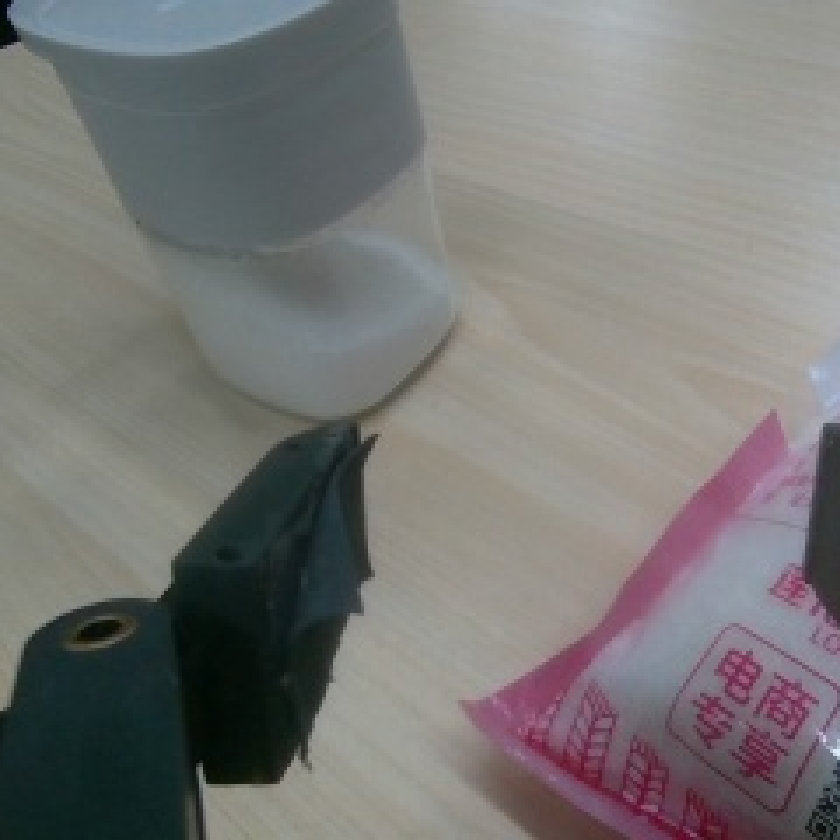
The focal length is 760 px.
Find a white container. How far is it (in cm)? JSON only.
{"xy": [246, 106], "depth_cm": 16.2}
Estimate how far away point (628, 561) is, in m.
0.194
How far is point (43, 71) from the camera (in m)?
0.455
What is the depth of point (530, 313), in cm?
26.3
